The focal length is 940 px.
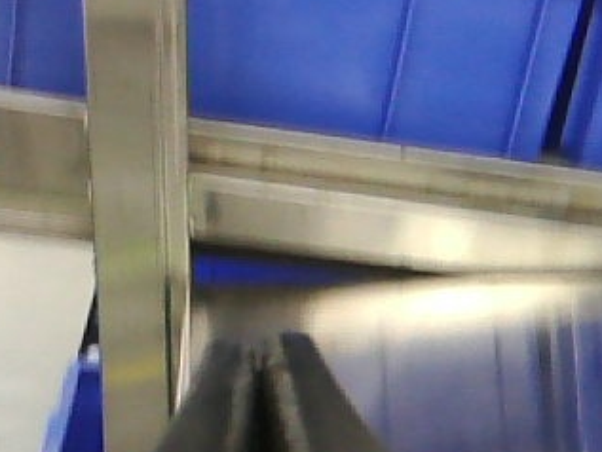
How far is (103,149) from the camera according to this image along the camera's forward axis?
60.4 cm

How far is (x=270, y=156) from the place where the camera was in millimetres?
680

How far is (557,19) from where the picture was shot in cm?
70.9

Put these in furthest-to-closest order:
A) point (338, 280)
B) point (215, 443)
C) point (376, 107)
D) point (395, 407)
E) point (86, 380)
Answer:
point (86, 380) → point (376, 107) → point (338, 280) → point (395, 407) → point (215, 443)

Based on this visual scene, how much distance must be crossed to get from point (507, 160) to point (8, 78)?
0.377 m

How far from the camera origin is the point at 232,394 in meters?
0.101

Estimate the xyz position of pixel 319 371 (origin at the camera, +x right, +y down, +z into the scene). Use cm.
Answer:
(0.2, 1.6, 10.5)

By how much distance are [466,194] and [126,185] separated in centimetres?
25.5

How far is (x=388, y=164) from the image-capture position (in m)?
0.691

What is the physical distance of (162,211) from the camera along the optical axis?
2.036 ft

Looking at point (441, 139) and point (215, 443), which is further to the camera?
point (441, 139)

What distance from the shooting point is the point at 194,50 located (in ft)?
2.289

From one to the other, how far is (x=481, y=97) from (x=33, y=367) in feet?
5.613

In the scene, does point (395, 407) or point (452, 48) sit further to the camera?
point (452, 48)

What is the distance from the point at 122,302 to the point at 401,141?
24.9 cm

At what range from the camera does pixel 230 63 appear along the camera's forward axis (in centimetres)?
70.5

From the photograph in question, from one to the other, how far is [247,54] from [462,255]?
0.217 m

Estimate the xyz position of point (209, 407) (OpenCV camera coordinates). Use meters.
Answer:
(-0.009, 0.019, 0.098)

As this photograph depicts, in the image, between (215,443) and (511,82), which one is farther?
(511,82)

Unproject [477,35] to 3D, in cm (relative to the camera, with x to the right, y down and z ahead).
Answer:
(13.3, -14.4, 70.9)

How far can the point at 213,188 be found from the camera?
640mm

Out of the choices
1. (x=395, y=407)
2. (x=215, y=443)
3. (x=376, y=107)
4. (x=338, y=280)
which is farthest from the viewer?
(x=376, y=107)

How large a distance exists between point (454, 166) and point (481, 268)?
78 mm
